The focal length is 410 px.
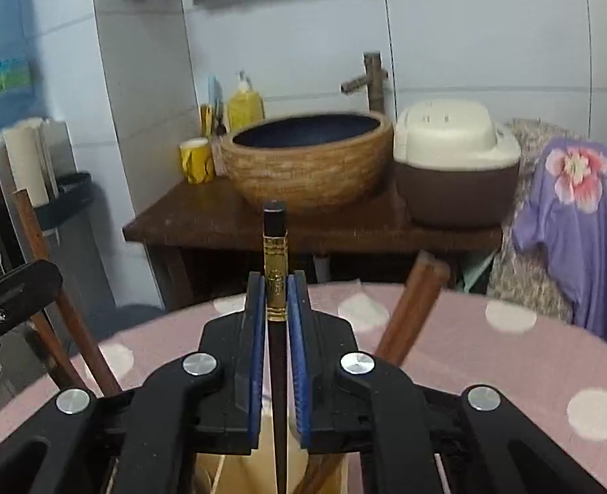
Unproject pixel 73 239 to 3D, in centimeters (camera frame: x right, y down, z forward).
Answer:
(-57.1, 0.0, 91.5)

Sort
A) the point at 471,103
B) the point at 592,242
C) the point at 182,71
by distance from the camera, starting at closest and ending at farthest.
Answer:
the point at 592,242 < the point at 471,103 < the point at 182,71

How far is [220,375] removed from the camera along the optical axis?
0.086 m

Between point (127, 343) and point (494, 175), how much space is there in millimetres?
607

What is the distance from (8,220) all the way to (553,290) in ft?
3.569

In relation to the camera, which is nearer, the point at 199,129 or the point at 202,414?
the point at 202,414

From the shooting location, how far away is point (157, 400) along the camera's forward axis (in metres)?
0.073

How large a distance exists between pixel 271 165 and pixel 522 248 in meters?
0.489

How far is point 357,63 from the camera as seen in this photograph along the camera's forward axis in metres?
1.016

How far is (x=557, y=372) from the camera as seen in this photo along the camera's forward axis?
1.241 ft

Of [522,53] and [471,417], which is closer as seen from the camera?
[471,417]

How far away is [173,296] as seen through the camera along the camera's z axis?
1066 millimetres

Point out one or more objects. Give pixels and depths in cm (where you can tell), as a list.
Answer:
- rice cooker (455, 156): 60.8 cm
- gold band (275, 256)
- pink polka-dot cloth (575, 416): 32.1 cm

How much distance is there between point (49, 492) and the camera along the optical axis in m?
0.047

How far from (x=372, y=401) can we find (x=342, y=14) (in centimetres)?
109.3

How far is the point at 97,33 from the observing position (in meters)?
0.717

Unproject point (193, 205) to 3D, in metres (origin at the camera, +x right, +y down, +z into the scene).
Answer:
(-0.258, -0.094, 0.941)

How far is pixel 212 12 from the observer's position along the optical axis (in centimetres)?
102.0
